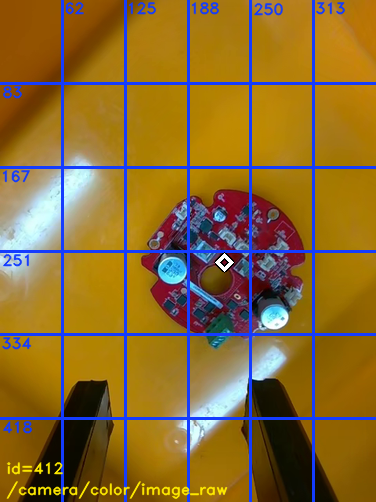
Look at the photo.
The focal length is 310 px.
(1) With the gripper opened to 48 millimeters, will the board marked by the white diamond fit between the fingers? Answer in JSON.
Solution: {"value": false}
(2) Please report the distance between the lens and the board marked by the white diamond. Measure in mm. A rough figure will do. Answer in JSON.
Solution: {"value_mm": 179}
